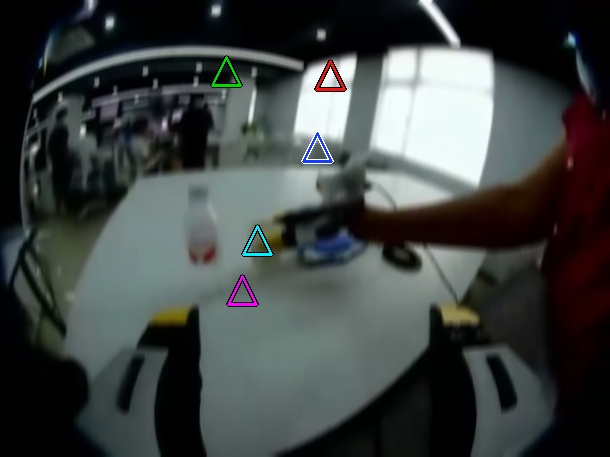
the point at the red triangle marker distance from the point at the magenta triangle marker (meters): 4.3
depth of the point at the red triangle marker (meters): 3.3
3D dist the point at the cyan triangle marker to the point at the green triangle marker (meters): 5.9
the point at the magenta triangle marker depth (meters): 0.3
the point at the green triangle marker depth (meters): 3.9
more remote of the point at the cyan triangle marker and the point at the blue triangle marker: point at the blue triangle marker
